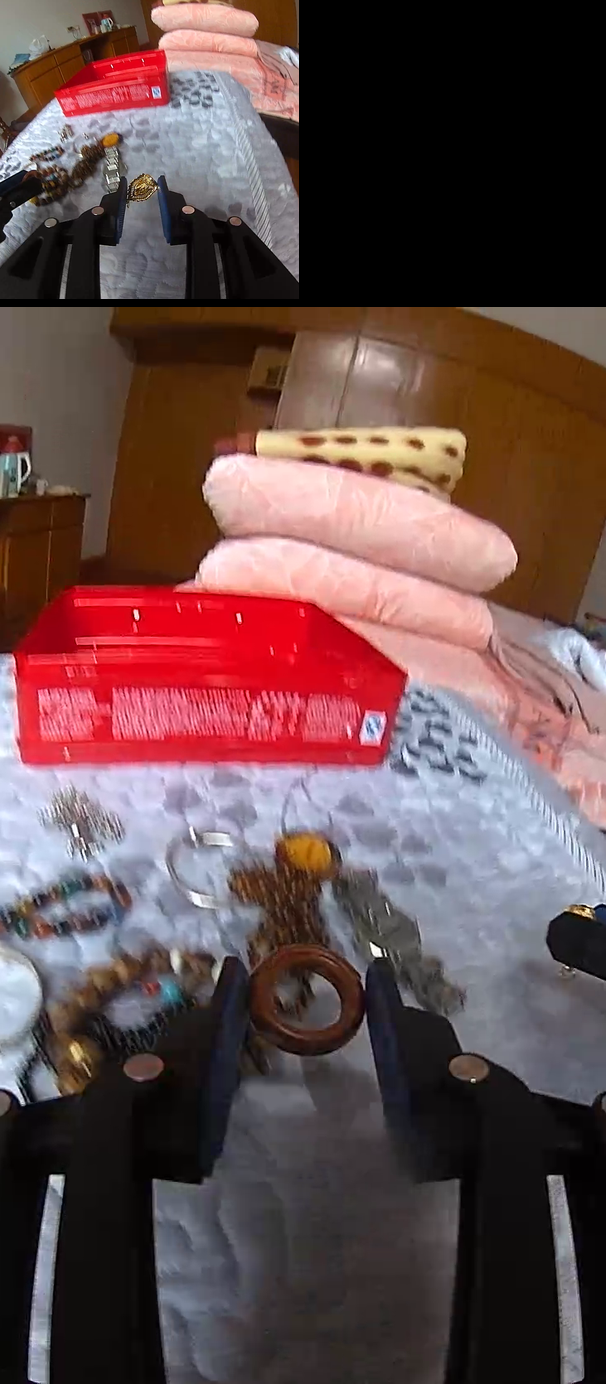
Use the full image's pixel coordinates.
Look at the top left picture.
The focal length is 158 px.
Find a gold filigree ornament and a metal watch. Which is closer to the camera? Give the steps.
Gold filigree ornament: at (142, 188), depth ~ 11.9 cm
Metal watch: at (111, 165), depth ~ 20.4 cm
Depths: 11.9 < 20.4
Answer: gold filigree ornament
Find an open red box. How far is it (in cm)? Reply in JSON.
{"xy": [116, 89], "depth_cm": 28.1}
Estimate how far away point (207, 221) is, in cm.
6.8
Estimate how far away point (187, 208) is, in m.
0.080
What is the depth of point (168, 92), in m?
0.286
